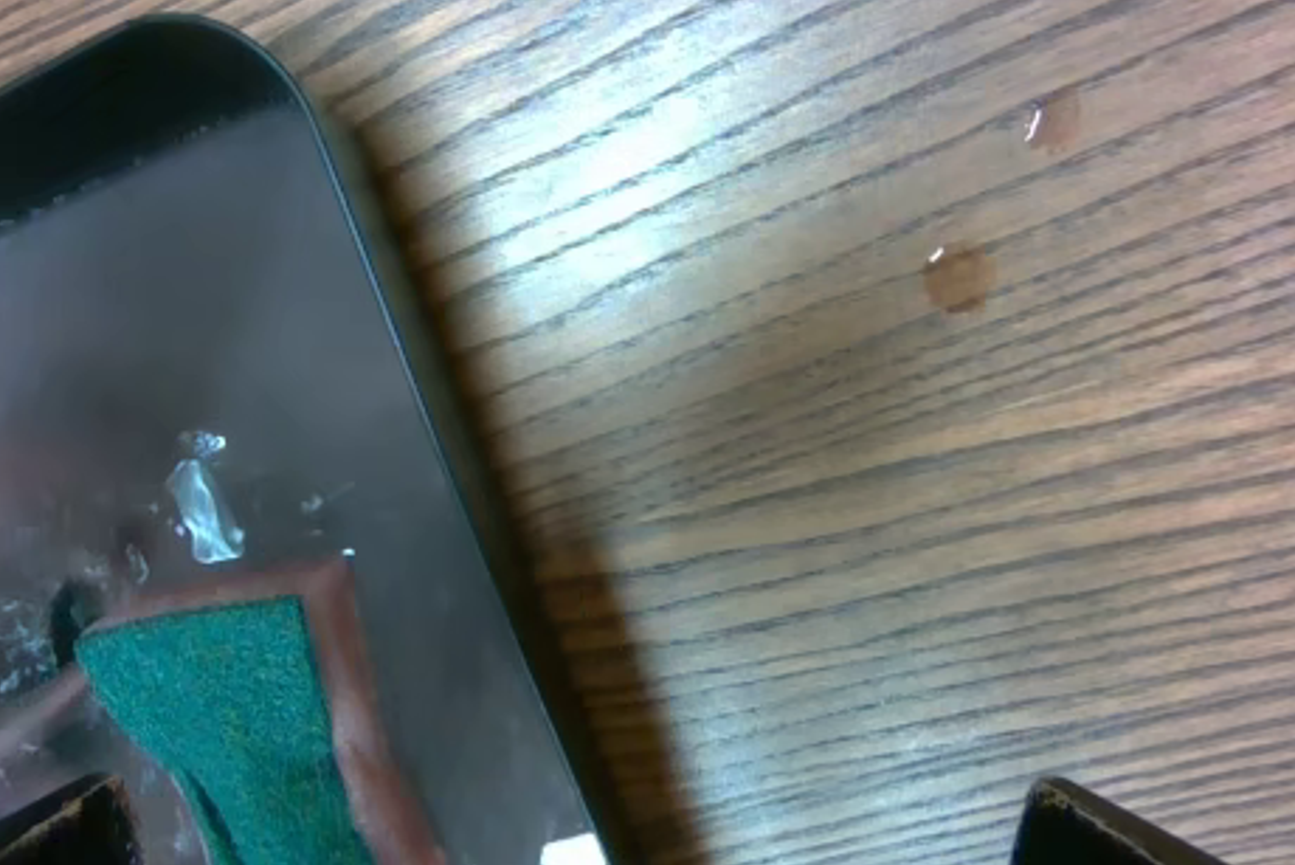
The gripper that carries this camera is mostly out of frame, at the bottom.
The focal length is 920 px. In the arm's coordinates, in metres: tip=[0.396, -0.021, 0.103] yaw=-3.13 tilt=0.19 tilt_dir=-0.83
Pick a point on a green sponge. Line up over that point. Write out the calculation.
Green sponge: pixel (201, 674)
Where the gripper would land: (638, 511)
Offset right in the picture: about -0.089 m
Offset up in the picture: about -0.032 m
Picture right, in the arm's axes = (cos(yaw), sin(yaw)) = (cos(-3.13), sin(-3.13)) = (-1.000, -0.012)
Picture up, in the arm's axes = (-sin(yaw), cos(yaw)) = (0.012, -1.000)
Move = offset right * picture right + offset up * picture up = -0.089 * (-1.000, -0.012) + (-0.032) * (0.012, -1.000) = (0.089, 0.033) m
New position = tip + move = (0.396, -0.021) + (0.089, 0.033) = (0.485, 0.012) m
Length of the move = sqrt(0.089^2 + 0.033^2) = 0.095 m
Lined up before moving (within 0.02 m)? 0.095 >= 0.02, so no
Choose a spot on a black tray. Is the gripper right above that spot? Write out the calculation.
Black tray: pixel (114, 238)
Where the gripper would land: (638, 511)
Offset right in the picture: about -0.114 m
Offset up in the picture: about 0.056 m
Picture right, in the arm's axes = (cos(yaw), sin(yaw)) = (cos(-3.13), sin(-3.13)) = (-1.000, -0.012)
Picture up, in the arm's axes = (-sin(yaw), cos(yaw)) = (0.012, -1.000)
Move = offset right * picture right + offset up * picture up = -0.114 * (-1.000, -0.012) + 0.056 * (0.012, -1.000) = (0.115, -0.055) m
New position = tip + move = (0.396, -0.021) + (0.115, -0.055) = (0.511, -0.076) m
Length of the move = sqrt(0.115^2 + (-0.055)^2) = 0.127 m
Lined up (within 0.02 m)? 0.127 >= 0.02, so no
